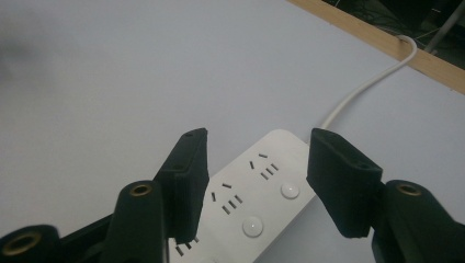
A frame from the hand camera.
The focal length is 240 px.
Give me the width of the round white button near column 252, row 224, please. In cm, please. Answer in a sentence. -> The physical width of the round white button near column 252, row 224 comes out to 1.4 centimetres.
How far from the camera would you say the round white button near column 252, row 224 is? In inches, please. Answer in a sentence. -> From the viewpoint of this photo, the round white button near column 252, row 224 is 6.8 inches away.
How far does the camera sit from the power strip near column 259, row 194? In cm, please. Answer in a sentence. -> Along the camera's viewing axis, the power strip near column 259, row 194 is 18.7 centimetres out.
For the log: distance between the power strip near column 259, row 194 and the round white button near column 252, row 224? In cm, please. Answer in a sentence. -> Between the power strip near column 259, row 194 and the round white button near column 252, row 224, the distance is 2.4 centimetres.
